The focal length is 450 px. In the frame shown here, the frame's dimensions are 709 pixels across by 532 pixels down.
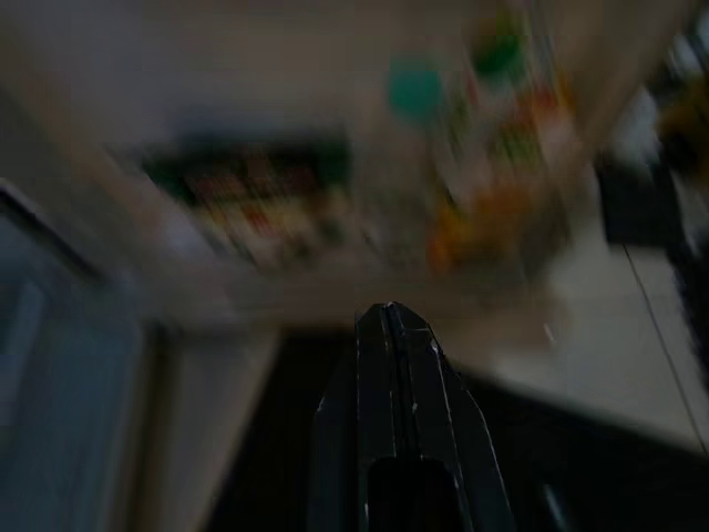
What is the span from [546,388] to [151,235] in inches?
22.38

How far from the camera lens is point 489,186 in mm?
320

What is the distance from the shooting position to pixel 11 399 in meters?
0.392

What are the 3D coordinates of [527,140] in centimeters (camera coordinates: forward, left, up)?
(28.2, -10.8, 8.3)

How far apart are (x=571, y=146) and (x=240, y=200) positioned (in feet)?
0.792

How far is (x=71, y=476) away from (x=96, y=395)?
91mm

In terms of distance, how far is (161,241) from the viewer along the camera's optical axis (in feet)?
1.378

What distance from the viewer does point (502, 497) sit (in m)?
0.061

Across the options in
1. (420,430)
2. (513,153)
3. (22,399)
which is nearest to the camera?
(420,430)

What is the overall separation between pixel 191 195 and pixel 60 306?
240 mm

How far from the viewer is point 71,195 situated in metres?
0.369

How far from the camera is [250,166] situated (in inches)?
12.33

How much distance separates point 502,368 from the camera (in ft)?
2.176

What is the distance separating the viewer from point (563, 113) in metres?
0.267

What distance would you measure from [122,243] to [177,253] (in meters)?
0.054

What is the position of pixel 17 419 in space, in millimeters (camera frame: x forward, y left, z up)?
(398, 316, -139)

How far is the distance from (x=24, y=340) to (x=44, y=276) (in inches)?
2.60

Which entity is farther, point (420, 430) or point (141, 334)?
point (141, 334)

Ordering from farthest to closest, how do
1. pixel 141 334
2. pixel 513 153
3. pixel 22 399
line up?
pixel 141 334, pixel 22 399, pixel 513 153

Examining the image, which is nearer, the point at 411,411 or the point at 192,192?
the point at 411,411

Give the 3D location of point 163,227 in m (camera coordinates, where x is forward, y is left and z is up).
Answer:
(0.400, 0.179, 0.038)

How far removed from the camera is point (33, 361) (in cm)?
42.0
